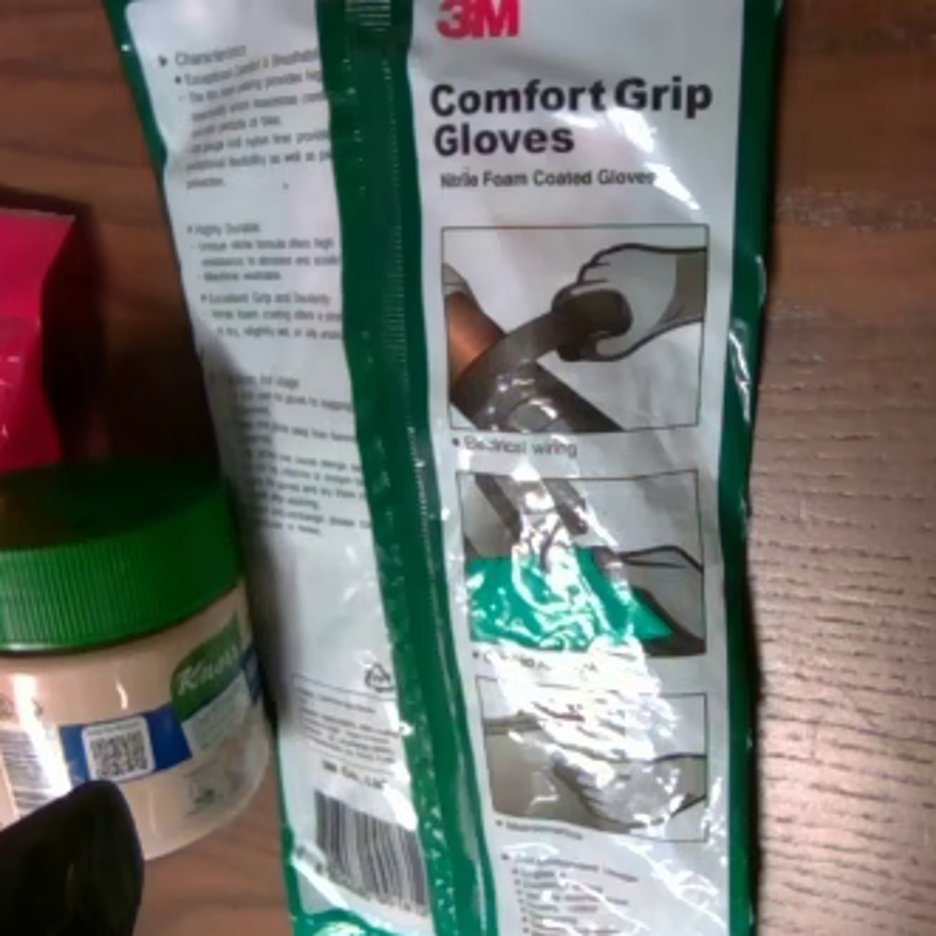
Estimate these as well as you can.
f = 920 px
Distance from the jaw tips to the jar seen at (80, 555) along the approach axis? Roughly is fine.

Roughly 0.09 m.

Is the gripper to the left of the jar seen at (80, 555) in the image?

Nope.

